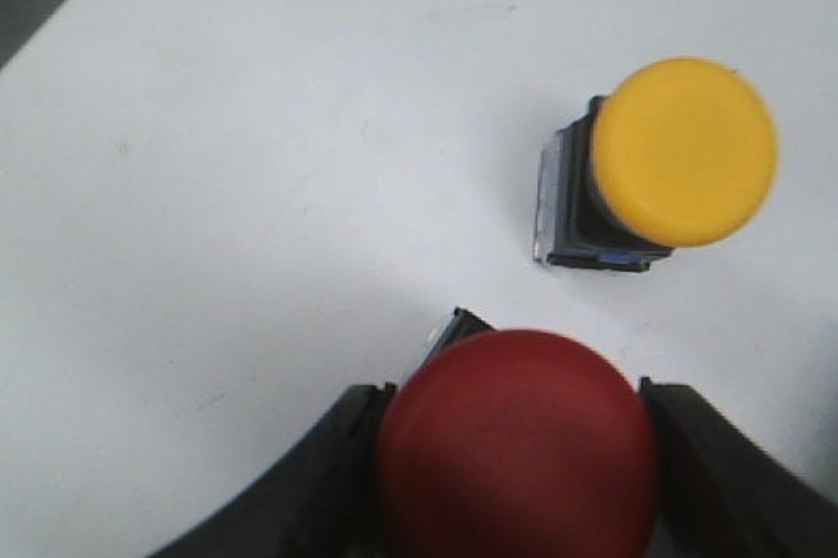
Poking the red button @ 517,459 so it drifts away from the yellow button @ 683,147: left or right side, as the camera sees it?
Right.

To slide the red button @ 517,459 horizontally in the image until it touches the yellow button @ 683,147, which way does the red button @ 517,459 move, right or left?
Right.

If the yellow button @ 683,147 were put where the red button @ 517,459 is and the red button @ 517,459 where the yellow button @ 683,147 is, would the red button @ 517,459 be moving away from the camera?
Yes.

